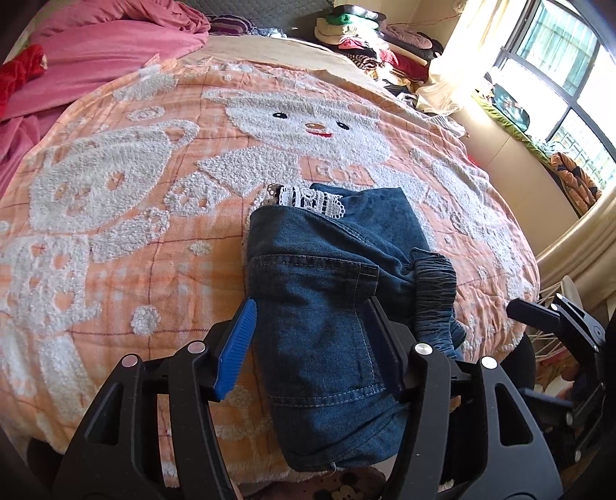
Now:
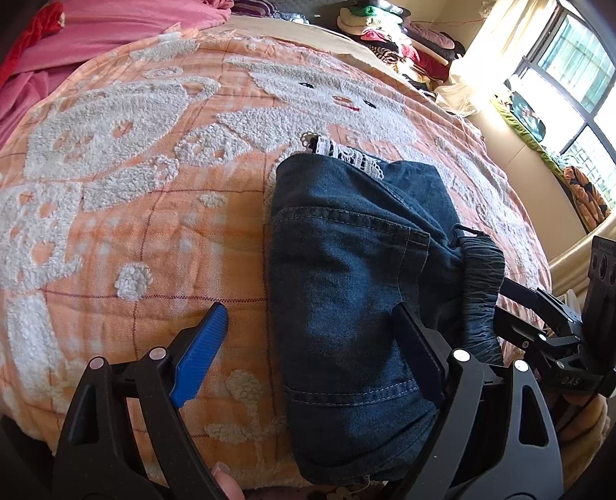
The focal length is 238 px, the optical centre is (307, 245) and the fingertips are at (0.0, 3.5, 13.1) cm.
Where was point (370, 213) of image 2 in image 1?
[324, 255]
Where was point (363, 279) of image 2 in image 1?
[321, 308]
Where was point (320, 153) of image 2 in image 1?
[283, 203]
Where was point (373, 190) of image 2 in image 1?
[329, 231]
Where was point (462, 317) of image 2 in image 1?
[415, 333]
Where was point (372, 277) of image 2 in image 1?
[330, 306]
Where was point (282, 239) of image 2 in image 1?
[254, 282]
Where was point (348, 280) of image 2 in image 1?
[307, 312]
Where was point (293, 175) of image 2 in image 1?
[261, 227]
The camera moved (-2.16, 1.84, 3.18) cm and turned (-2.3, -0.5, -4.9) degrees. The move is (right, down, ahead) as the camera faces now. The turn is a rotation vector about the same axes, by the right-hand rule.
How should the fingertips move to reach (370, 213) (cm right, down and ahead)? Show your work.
Match in image 1: (324, 255)
Lens distortion: small
With the camera's turn undone = (324, 255) rotated by (2.3, 0.5, 4.9) degrees = (326, 247)
Parallax in x = 326 - 370 = -44 px
Pixels from centre = 326 - 307 = 19 px
Depth = (focal length · move right - pixels from centre · move ahead) / parallax = (238 · (-2.16) - 19 · 3.18) / (-44) = (-514.08 - 60.42) / (-44) = -574.5 / (-44) = 13.1 cm
Right of the camera ≈ 3.6 cm
Down from the camera ≈ -1.8 cm
From the fingertips = (right, down, depth) - fingertips = (3.6, -1.8, 13.1) - (0.0, 3.5, 13.1) = (3.6, -5.3, 0.0) cm
Between the fingers? no
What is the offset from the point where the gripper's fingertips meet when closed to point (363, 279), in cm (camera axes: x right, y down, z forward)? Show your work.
Match in image 1: (321, 308)
Lens distortion: small
With the camera's turn undone = (321, 308) rotated by (2.3, 0.5, 4.9) degrees = (318, 299)
Parallax in x = 318 - 363 = -45 px
Pixels from centre = 318 - 307 = 11 px
Depth = (focal length · move right - pixels from centre · move ahead) / parallax = (238 · (-2.16) - 11 · 3.18) / (-45) = (-514.08 - 34.98) / (-45) = -549.06 / (-45) = 12.2 cm
Right of the camera = (x - centre x) · depth / focal length = (363 - 307) · 12.2 / 238 = 2.9 cm
Down from the camera = (y - centre y) · depth / focal length = (279 - 245) · 12.2 / 238 = 1.7 cm
From the fingertips = (right, down, depth) - fingertips = (2.9, 1.7, 12.2) - (0.0, 3.5, 13.1) = (2.9, -1.8, -0.9) cm
Between the fingers? no
